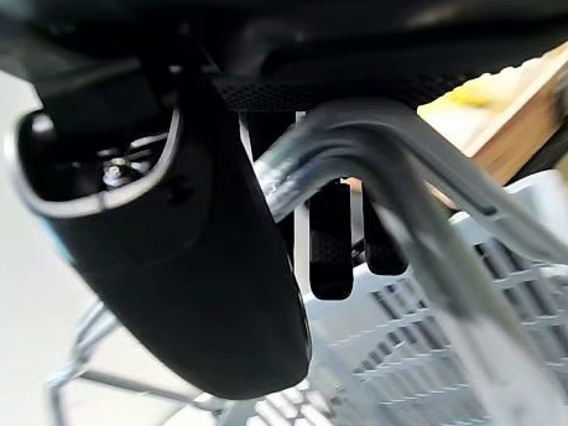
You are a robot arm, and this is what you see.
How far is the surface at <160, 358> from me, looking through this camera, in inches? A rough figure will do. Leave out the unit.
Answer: 3
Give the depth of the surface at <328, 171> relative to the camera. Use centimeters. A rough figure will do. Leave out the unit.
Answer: 8
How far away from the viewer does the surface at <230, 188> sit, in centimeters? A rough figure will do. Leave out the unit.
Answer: 6
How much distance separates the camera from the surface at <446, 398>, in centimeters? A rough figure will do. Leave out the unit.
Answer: 35
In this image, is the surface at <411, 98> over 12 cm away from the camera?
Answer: No.
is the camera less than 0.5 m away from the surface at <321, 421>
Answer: Yes.
